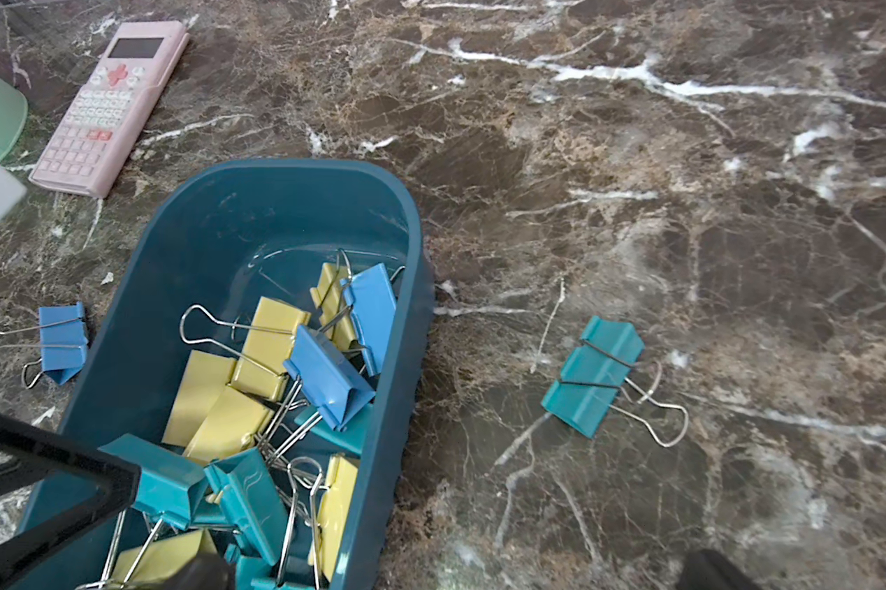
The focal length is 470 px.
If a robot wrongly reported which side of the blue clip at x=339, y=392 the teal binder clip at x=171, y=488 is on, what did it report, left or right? Right.
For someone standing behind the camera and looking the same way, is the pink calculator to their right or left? Left.
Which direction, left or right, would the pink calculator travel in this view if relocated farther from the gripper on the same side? Left.
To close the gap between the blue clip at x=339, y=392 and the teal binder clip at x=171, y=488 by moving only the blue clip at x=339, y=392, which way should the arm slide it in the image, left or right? Left.
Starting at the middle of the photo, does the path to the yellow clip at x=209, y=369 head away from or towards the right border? Away from.
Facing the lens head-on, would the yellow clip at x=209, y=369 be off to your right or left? Right.
